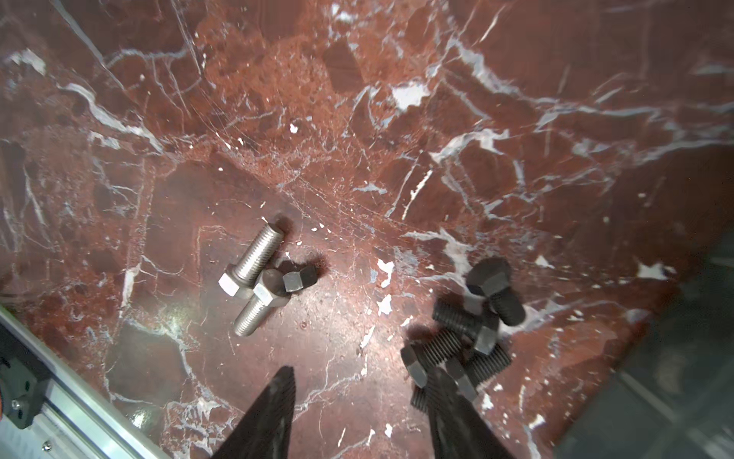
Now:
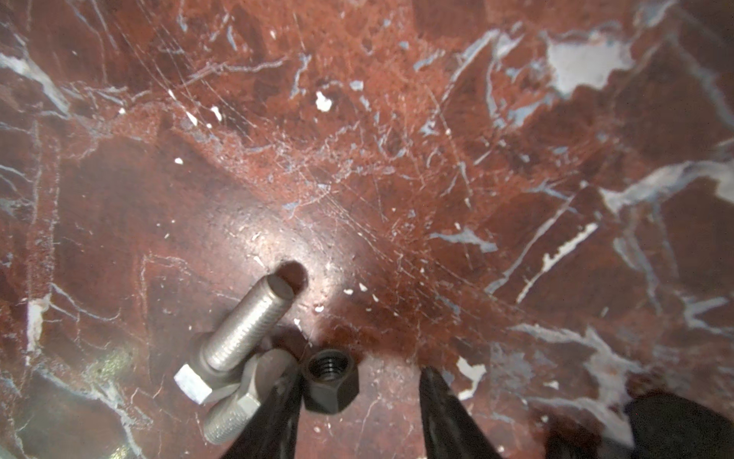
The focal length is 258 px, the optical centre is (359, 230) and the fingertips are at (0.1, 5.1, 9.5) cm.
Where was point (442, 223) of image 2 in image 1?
[358, 182]
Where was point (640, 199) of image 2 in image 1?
[448, 154]
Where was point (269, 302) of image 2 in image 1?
[271, 235]
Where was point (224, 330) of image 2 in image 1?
[246, 256]
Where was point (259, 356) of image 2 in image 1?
[266, 271]
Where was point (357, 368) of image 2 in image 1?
[324, 276]
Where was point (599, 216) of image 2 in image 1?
[432, 166]
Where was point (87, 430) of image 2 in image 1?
[155, 362]
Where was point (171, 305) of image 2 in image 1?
[214, 256]
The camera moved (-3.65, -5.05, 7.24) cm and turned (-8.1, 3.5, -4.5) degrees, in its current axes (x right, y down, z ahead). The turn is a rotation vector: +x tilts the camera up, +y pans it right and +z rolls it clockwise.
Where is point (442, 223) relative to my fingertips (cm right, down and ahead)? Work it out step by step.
In image 1: (358, 182)
Lens distortion: small
With the camera's turn undone = (358, 182) rotated by (8.1, -3.5, 4.5) degrees = (347, 142)
Parallax in x = 347 - 442 = -95 px
Pixels from centre = 347 - 359 = -12 px
Depth = (focal length · move right - pixels from centre · move ahead) / parallax = (258 · (-3.65) - (-12) · 7.24) / (-95) = (-941.7 - (-86.88)) / (-95) = -854.82 / (-95) = 9.0 cm
Right of the camera = (x - centre x) · depth / focal length = (442 - 359) · 9.0 / 258 = 2.9 cm
Down from the camera = (y - centre y) · depth / focal length = (223 - 230) · 9.0 / 258 = -0.2 cm
Offset = (right, down, depth) - fingertips = (2.9, -0.2, 9.0) - (0.1, 5.1, 9.5) = (2.8, -5.3, -0.5) cm
Would closing now pinch that exact spot? no
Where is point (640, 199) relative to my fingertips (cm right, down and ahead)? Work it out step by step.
In image 1: (448, 154)
Lens distortion: small
With the camera's turn undone = (448, 154) rotated by (8.1, -3.5, 4.5) degrees = (442, 121)
Parallax in x = 442 - 640 = -198 px
Pixels from centre = 442 - 359 = 83 px
Depth = (focal length · move right - pixels from centre · move ahead) / parallax = (258 · (-3.65) - 83 · 7.24) / (-198) = (-941.7 - 600.92) / (-198) = -1542.62 / (-198) = 7.8 cm
Right of the camera = (x - centre x) · depth / focal length = (640 - 359) · 7.8 / 258 = 8.5 cm
Down from the camera = (y - centre y) · depth / focal length = (199 - 230) · 7.8 / 258 = -0.9 cm
Offset = (right, down, depth) - fingertips = (8.5, -0.9, 7.8) - (0.1, 5.1, 9.5) = (8.4, -6.0, -1.7) cm
Would closing now pinch that exact spot? no
